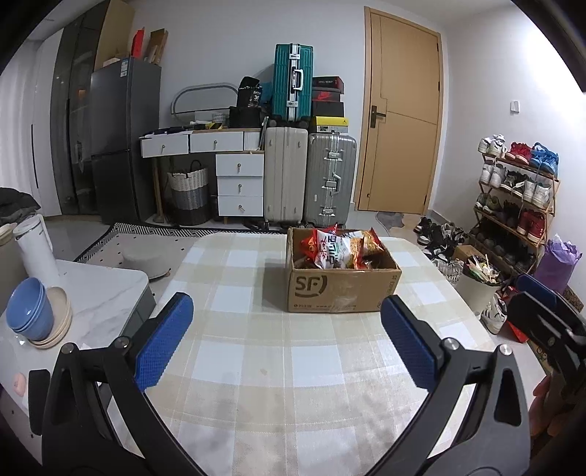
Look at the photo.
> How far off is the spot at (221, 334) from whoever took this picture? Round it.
It's roughly 1 foot from the lens.
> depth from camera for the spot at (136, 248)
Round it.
That's 4 feet.
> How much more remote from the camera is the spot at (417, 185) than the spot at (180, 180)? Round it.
Approximately 2 feet.
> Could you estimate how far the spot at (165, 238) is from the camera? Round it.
Its depth is about 5 feet.
